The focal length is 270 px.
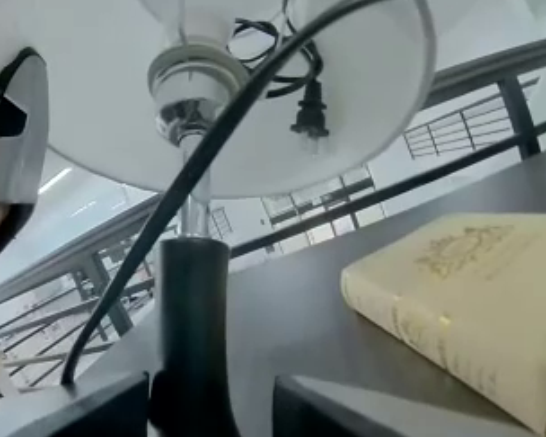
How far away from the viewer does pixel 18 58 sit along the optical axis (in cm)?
7.7

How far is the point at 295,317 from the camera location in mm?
326

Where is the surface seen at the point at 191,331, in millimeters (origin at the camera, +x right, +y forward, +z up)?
(-28, 87, -40)

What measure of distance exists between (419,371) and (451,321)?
0.158 ft

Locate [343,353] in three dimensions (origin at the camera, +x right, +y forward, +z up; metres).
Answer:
(0.066, 0.226, -0.117)

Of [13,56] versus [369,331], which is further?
[369,331]

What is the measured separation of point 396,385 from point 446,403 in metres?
0.04

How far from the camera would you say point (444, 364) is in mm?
158

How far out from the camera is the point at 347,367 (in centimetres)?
20.6

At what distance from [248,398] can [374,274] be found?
16.3 centimetres

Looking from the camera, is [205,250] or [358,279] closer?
[205,250]

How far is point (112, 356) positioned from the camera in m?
0.37

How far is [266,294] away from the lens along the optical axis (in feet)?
1.47

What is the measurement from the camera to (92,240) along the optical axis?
77.6cm

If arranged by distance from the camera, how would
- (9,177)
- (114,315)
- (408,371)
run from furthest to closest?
1. (114,315)
2. (408,371)
3. (9,177)

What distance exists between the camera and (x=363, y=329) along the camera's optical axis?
0.820 feet

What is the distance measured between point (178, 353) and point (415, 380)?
0.17 meters

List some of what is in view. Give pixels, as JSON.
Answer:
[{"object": "cream book", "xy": [505, 301]}]
